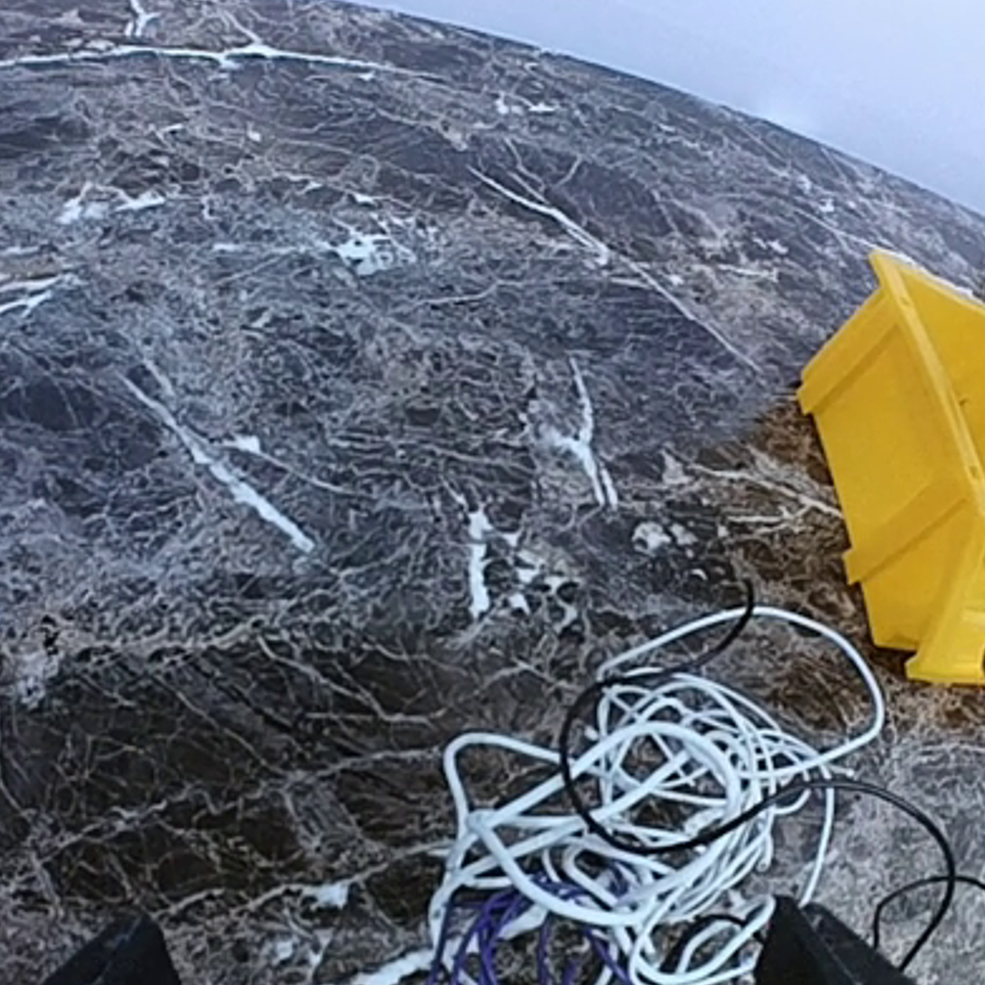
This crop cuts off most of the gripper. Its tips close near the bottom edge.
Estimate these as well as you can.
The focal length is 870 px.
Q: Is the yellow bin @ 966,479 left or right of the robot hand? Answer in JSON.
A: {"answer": "right"}
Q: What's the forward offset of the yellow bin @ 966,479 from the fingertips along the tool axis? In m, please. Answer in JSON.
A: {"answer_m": 0.188}
